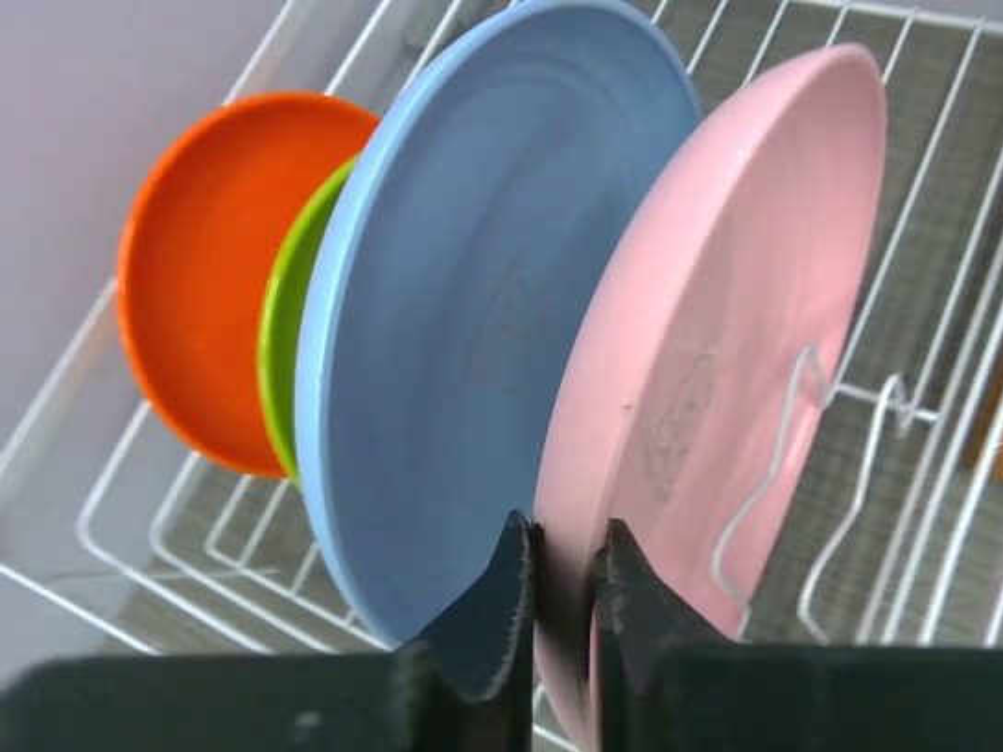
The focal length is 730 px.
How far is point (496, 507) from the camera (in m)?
0.221
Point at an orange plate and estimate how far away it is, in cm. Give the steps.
Pixel: (218, 201)
Edges: (180, 435), (272, 95)
Apparent span = √((272 − 180)² + (435 − 95)²) = 352 px
Physical span ≈ 12.1 cm
Distance = focal length × physical span / apparent span = 730 × 12.1 / 352 = 25.1 cm
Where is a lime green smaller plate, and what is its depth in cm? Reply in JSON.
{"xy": [288, 281], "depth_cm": 20.4}
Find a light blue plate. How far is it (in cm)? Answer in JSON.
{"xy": [493, 192], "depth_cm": 19.0}
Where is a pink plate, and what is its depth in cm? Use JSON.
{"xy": [734, 268], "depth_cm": 18.2}
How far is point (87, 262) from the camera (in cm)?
30.2
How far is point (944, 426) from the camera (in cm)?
29.3
